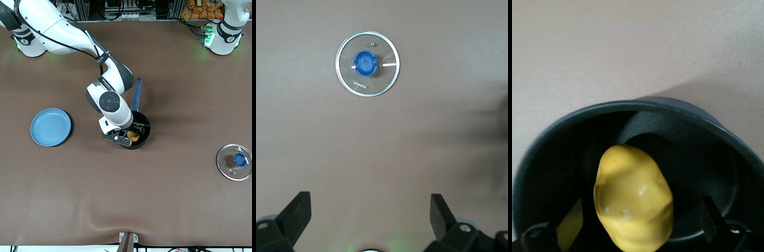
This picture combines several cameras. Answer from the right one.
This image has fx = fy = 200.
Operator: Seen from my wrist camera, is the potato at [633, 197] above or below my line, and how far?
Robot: 0.9 centimetres up
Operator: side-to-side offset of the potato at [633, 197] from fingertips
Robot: 0.5 centimetres to the left
